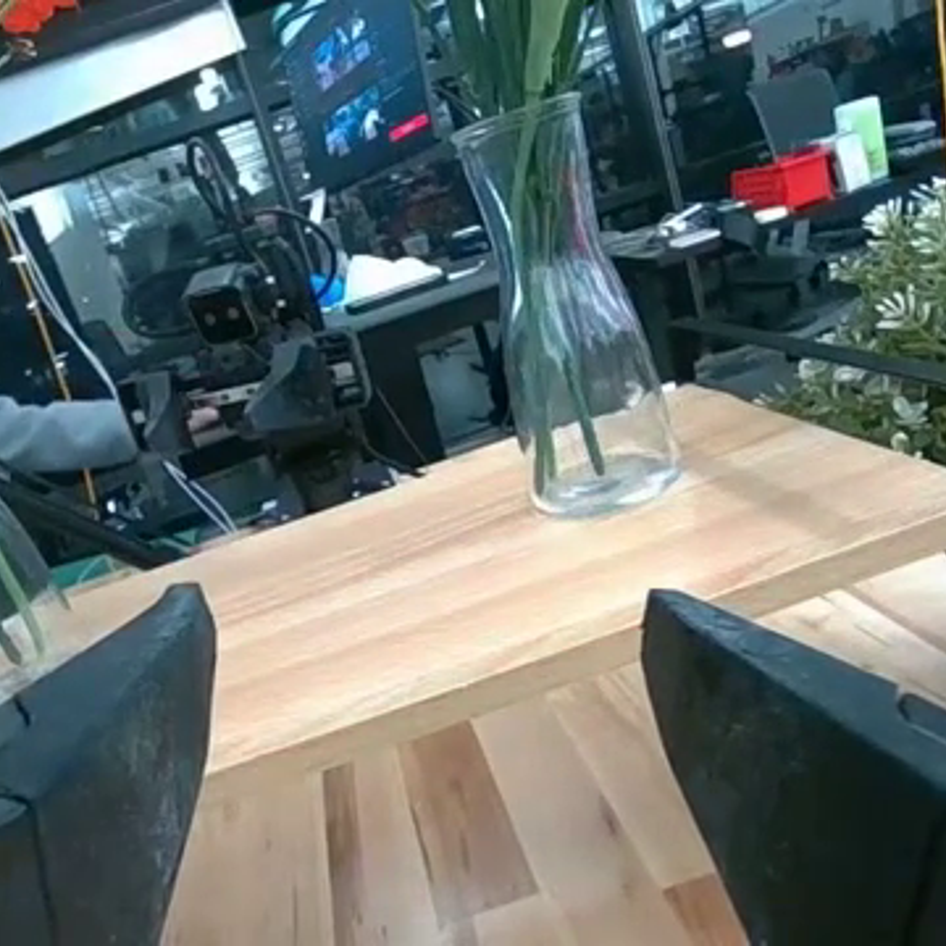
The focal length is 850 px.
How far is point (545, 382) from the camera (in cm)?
31.6
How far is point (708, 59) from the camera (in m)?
3.491
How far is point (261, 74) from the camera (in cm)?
348.3
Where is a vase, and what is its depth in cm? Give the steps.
Pixel: (595, 432)
Opposite edges: (514, 113), (613, 508)
Size in the image = √((613 − 514)² + (508 − 113)²) = 407 px
Actual size ≈ 14.3 cm
Distance = focal length × actual size ÷ size in the image = 850 × 14.3 ÷ 407 = 29.9 cm
